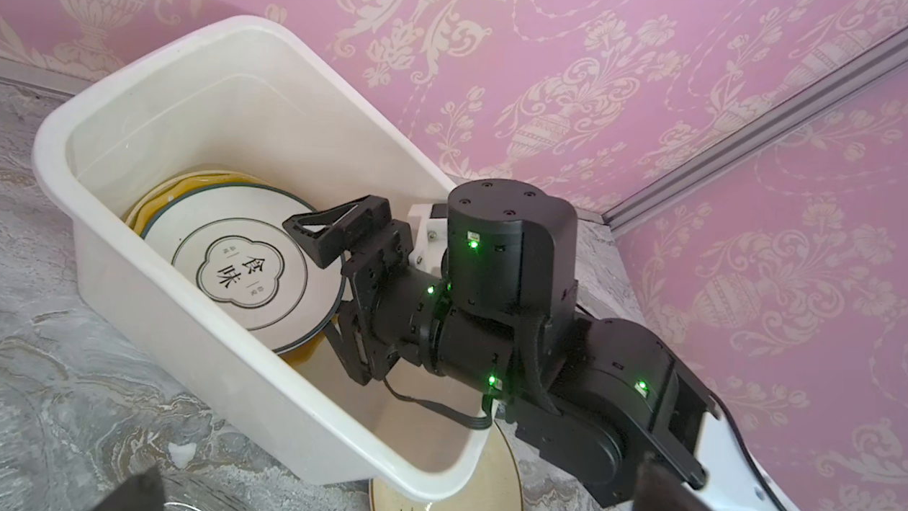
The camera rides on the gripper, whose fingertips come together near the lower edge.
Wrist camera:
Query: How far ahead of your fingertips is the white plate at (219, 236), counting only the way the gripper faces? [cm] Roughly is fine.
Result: About 34 cm along the axis.
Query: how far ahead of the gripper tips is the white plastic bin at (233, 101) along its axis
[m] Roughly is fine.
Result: I'd say 0.38 m.
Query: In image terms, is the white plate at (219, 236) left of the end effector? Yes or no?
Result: Yes.
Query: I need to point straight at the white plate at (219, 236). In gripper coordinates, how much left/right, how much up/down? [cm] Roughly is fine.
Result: The gripper should go 16 cm left and 13 cm down.
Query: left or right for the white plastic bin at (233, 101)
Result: My answer: left.
